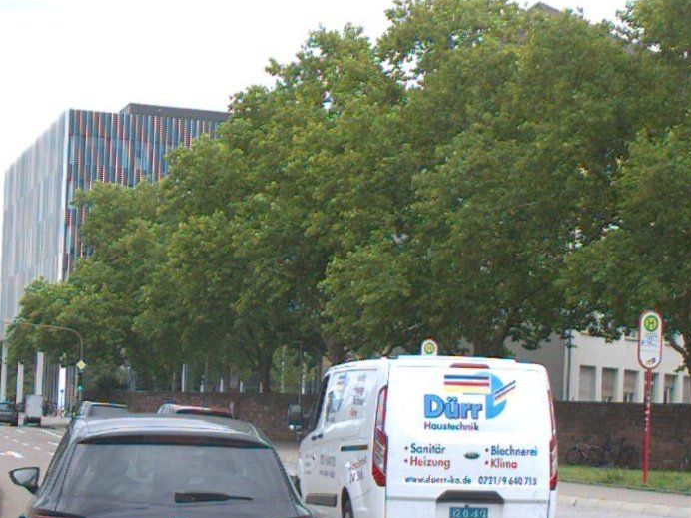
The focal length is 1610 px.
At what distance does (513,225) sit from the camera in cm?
6109

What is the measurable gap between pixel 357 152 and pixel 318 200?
2.36 meters

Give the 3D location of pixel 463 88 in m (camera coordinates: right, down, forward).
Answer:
(4.53, -6.28, 63.71)

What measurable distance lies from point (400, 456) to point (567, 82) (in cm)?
4281

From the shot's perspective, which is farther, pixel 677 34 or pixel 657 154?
pixel 677 34

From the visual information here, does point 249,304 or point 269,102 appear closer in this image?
point 249,304

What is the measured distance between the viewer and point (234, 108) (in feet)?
262

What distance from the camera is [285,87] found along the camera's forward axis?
77.6 meters

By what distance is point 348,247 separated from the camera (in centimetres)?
6265

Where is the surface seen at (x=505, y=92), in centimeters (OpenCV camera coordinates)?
(597, -594, 6194)

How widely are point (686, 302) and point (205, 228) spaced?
22.9 m

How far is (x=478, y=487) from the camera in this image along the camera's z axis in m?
14.4

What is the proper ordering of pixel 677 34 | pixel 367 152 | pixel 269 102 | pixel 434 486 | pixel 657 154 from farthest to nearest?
pixel 269 102, pixel 367 152, pixel 677 34, pixel 657 154, pixel 434 486

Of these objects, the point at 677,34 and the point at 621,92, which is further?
the point at 621,92

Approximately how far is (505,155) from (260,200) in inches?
599

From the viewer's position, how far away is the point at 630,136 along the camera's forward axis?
61107 millimetres

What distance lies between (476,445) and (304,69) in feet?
201

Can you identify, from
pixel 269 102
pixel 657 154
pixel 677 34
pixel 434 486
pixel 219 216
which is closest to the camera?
pixel 434 486

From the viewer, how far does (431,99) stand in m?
63.2

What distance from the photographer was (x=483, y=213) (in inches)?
2202

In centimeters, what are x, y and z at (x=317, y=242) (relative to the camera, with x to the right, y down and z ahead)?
(-113, -62, 6438)

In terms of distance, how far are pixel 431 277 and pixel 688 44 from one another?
11.8m

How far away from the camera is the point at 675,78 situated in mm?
54401
